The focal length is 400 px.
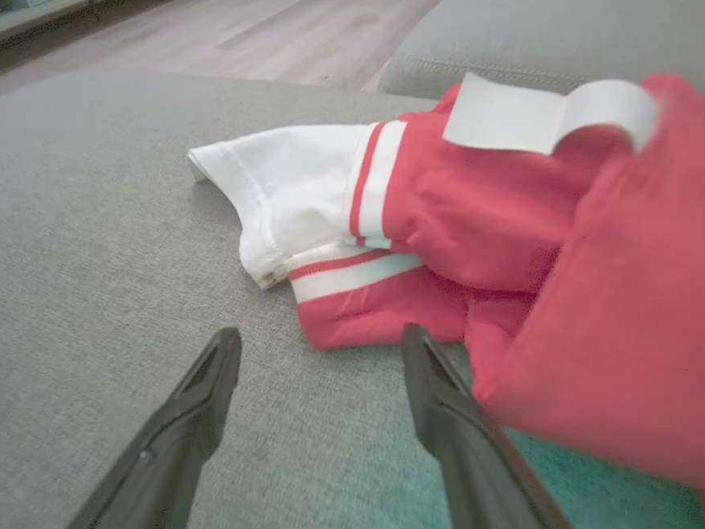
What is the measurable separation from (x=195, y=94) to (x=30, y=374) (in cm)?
28.0

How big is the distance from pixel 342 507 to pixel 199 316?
0.094 meters

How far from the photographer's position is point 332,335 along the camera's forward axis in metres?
0.141

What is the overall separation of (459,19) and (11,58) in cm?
213.5

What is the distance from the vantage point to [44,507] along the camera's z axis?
0.365 ft

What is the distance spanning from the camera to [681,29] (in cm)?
50.8

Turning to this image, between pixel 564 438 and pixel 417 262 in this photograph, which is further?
pixel 417 262

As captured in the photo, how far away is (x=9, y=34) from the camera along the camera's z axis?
1.831m

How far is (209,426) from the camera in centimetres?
7.8

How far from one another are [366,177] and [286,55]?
5.368 ft

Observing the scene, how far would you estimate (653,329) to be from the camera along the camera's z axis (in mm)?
92

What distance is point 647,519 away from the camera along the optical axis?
108mm

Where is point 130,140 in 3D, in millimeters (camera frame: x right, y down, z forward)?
(-157, -88, 276)

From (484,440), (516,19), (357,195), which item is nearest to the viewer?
(484,440)

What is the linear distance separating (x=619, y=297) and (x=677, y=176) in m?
0.038

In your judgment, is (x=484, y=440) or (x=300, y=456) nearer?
(x=484, y=440)

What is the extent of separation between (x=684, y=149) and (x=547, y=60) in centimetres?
43.8

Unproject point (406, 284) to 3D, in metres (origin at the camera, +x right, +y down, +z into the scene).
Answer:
(0.020, 0.008, 0.151)

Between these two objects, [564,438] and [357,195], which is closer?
[564,438]

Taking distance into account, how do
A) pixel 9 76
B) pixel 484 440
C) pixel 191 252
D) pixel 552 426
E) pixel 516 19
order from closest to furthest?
pixel 484 440 → pixel 552 426 → pixel 191 252 → pixel 516 19 → pixel 9 76

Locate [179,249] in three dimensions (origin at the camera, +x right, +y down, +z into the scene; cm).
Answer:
(-8.4, -0.7, 18.9)

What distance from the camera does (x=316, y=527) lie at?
10.7cm

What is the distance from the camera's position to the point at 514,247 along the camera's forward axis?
126 mm
